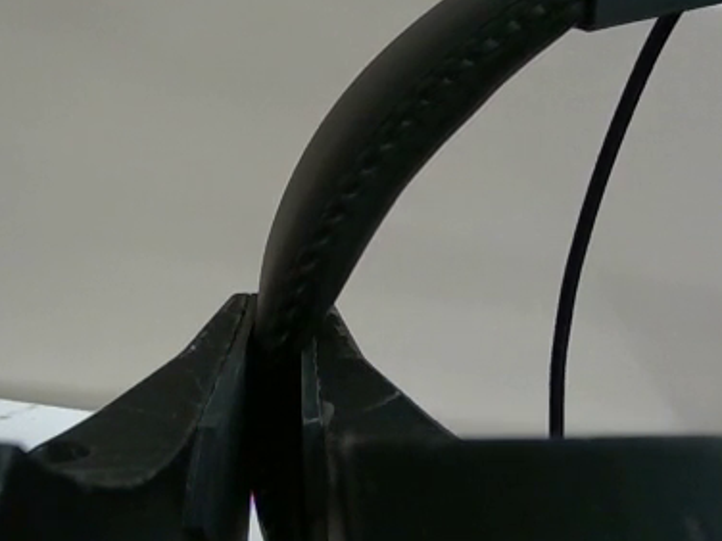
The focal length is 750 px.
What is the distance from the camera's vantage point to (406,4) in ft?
1.579

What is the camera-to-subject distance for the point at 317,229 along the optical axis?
0.360ft

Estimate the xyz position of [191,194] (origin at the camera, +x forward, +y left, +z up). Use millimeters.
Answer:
(566, 130, 58)

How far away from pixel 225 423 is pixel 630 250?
2.164 ft

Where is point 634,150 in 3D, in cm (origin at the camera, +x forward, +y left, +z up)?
(60.4, -21.7, 9.6)

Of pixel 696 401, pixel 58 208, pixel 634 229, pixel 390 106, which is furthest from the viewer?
pixel 696 401

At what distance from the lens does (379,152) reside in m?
0.107

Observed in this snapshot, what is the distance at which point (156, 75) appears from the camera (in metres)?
0.489

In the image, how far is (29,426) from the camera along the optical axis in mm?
692

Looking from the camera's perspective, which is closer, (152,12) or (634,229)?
(152,12)

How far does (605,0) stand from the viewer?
105 millimetres

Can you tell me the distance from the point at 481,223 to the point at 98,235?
31.2cm

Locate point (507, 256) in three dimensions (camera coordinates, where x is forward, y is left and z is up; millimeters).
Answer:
(673, -129, 14)

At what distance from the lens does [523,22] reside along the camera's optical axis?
0.336 feet

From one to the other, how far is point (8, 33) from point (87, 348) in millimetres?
318

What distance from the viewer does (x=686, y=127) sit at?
0.596 meters

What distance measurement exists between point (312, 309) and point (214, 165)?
1.494ft

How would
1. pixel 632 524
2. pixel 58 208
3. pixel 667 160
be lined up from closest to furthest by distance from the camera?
pixel 632 524
pixel 58 208
pixel 667 160

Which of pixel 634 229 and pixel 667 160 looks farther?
pixel 634 229

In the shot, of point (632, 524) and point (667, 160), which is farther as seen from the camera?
point (667, 160)

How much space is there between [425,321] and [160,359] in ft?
0.832

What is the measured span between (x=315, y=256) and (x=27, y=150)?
0.472 meters

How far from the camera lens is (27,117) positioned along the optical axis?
0.497 metres
